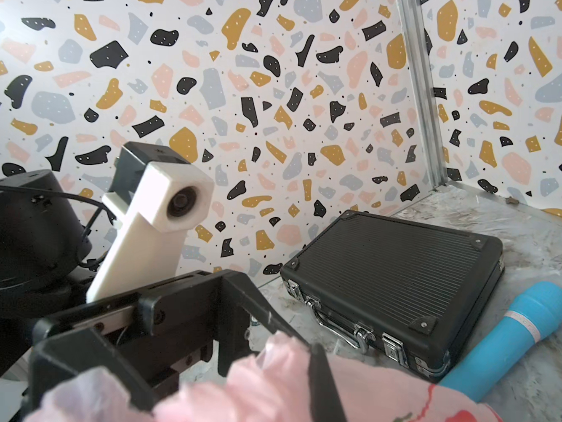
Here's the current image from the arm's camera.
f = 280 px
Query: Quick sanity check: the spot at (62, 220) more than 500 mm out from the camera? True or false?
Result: False
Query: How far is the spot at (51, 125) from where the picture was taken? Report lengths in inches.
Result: 21.3 in
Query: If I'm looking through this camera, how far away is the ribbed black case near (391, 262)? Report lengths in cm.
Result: 41.9 cm
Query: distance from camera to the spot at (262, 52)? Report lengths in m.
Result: 0.562 m
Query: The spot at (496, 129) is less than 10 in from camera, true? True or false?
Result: False
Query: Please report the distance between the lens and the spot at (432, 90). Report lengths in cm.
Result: 61.1 cm
